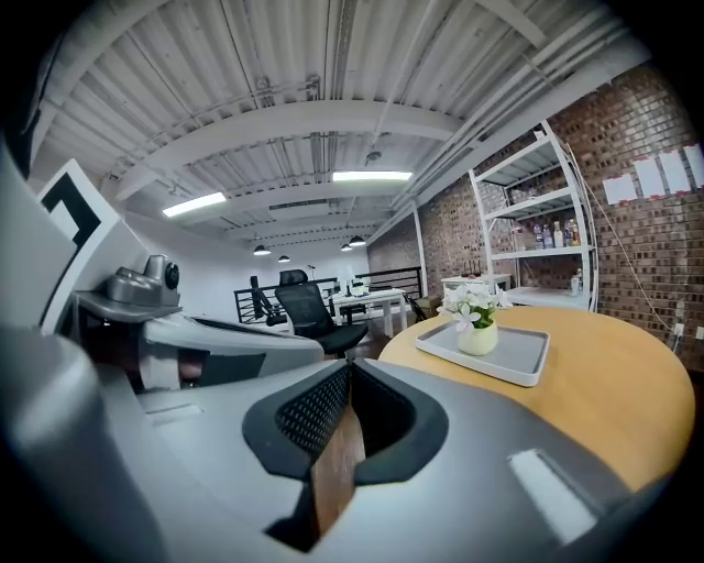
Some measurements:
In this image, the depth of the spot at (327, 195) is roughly 3.25 m.
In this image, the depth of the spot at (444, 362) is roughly 0.42 m.
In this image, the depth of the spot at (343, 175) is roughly 2.11 m.
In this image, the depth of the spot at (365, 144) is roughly 2.18 m.
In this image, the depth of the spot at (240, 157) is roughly 1.91 m.
